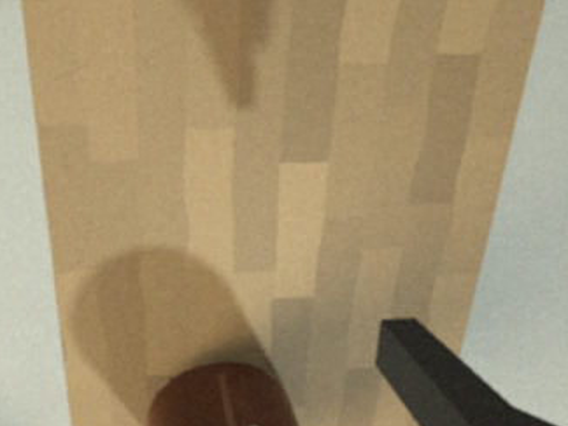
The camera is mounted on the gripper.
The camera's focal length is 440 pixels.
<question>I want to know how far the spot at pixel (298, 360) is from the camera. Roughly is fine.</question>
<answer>24 cm</answer>
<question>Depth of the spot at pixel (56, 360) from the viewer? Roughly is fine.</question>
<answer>20 cm</answer>
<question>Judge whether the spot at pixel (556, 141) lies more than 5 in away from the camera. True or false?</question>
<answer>true</answer>
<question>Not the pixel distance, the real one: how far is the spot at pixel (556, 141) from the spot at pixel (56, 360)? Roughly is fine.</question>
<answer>25 cm</answer>
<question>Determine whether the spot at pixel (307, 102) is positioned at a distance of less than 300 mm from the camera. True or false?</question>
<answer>true</answer>
